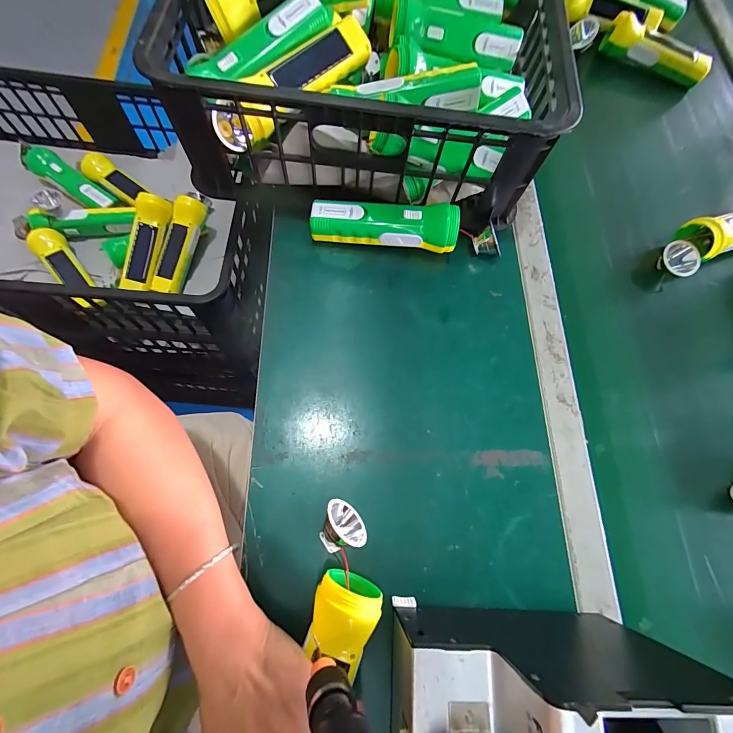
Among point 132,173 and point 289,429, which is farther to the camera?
point 132,173

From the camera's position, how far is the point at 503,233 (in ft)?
1.425

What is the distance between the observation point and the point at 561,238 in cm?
61.3

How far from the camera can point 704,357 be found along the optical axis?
0.760 m

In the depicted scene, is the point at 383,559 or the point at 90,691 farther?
the point at 383,559

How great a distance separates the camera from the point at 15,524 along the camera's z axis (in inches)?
6.67

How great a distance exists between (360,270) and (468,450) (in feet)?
0.752

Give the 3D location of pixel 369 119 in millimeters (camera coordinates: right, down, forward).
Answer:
(3, -222, 316)

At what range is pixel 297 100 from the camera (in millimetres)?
310

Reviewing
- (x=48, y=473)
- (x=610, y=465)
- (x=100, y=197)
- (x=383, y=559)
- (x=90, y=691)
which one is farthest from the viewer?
(x=100, y=197)

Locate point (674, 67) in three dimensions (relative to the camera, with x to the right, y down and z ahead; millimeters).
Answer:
(490, -476, 560)

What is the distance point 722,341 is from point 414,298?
0.731 meters

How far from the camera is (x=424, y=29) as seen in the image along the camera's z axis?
17.39 inches

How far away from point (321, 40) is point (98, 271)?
51.9 centimetres

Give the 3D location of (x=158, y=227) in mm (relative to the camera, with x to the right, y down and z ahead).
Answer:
(-342, -229, 579)

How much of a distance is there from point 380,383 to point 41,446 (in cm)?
26.6

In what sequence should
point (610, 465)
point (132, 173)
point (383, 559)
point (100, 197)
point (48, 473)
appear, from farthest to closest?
1. point (132, 173)
2. point (100, 197)
3. point (610, 465)
4. point (383, 559)
5. point (48, 473)

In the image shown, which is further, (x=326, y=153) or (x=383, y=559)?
(x=326, y=153)

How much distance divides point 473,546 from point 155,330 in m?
0.564

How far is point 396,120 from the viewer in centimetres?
31.6

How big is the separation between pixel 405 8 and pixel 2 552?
2.076ft

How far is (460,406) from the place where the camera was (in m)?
0.363

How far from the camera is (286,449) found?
1.105 feet
